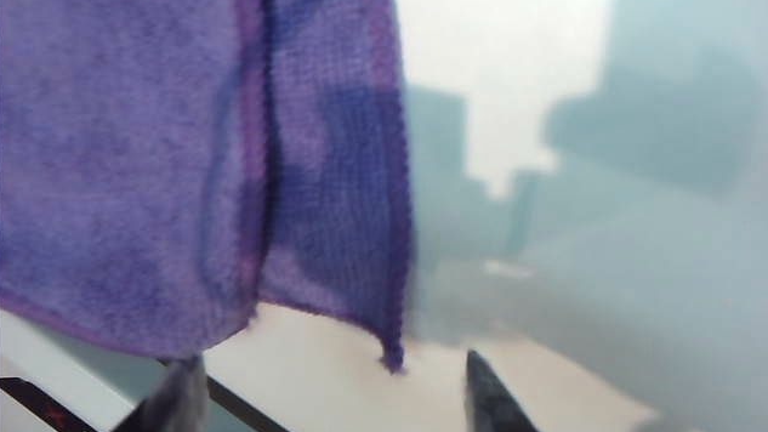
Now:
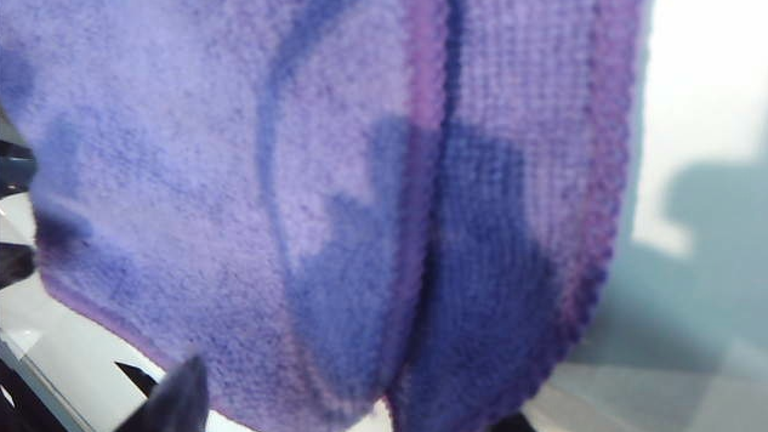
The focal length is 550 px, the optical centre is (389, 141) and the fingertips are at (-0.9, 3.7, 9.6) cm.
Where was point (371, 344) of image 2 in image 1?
[231, 241]
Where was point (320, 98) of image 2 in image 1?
[169, 32]
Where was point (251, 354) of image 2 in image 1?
[128, 286]
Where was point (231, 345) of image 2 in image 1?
[108, 282]
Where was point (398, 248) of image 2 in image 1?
[244, 151]
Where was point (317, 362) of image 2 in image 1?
[187, 272]
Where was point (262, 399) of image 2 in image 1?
[142, 321]
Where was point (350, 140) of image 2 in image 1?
[196, 65]
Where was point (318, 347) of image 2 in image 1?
[187, 259]
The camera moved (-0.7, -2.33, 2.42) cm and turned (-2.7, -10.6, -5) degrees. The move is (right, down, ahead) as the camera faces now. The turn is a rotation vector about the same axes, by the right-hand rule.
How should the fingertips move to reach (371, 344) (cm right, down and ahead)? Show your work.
Same point in image 1: (231, 241)
Lens distortion: small
With the camera's turn undone = (231, 241) rotated by (2.7, 10.6, 5) degrees = (331, 202)
Parallax in y = 202 - 344 = -142 px
Pixels from centre = 202 - 141 = 61 px
Depth = (focal length * move down - pixels from centre * move ahead) / parallax = (550 * (-2.33) - 61 * 2.42) / (-142) = (-1281.5 - 147.62) / (-142) = -1429.12 / (-142) = 10.1 cm
Right of the camera = (x - centre x) * depth / focal length = (371 - 389) * 10.1 / 550 = -0.3 cm
Down from the camera = (y - centre y) * depth / focal length = (344 - 141) * 10.1 / 550 = 3.7 cm
Offset = (right, down, depth) - fingertips = (-0.3, 3.7, 10.1) - (-0.9, 3.7, 9.6) = (0.6, 0.0, 0.5) cm
Between the fingers? yes
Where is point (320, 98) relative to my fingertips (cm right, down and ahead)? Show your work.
Same point in image 1: (169, 32)
Lens distortion: small
With the camera's turn undone = (169, 32) rotated by (2.7, 10.6, 5) degrees = (289, -3)
Parallax in y = -3 - 98 = -101 px
Pixels from centre = -3 - 141 = -144 px
Depth = (focal length * move down - pixels from centre * move ahead) / parallax = (550 * (-2.33) - (-144) * 2.42) / (-101) = (-1281.5 - (-348.48)) / (-101) = -933.02 / (-101) = 9.2 cm
Right of the camera = (x - centre x) * depth / focal length = (320 - 389) * 9.2 / 550 = -1.2 cm
Down from the camera = (y - centre y) * depth / focal length = (98 - 141) * 9.2 / 550 = -0.7 cm
Offset = (right, down, depth) - fingertips = (-1.2, -0.7, 9.2) - (-0.9, 3.7, 9.6) = (-0.3, -4.4, -0.4) cm
Between the fingers? no
